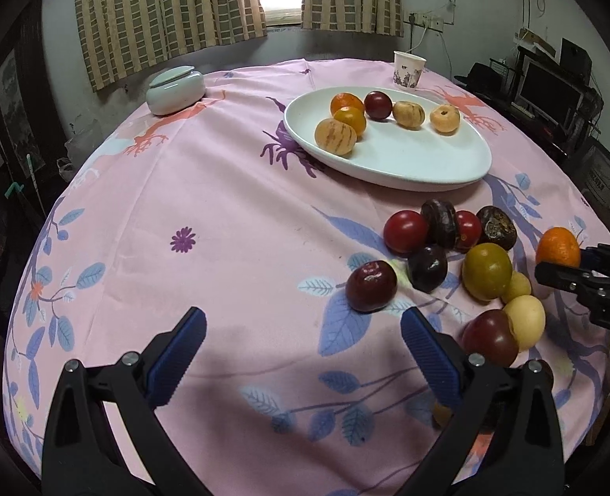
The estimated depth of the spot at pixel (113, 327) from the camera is 13.5 cm.
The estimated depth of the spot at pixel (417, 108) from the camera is 25.2 cm.
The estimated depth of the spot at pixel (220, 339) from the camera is 13.5 cm.
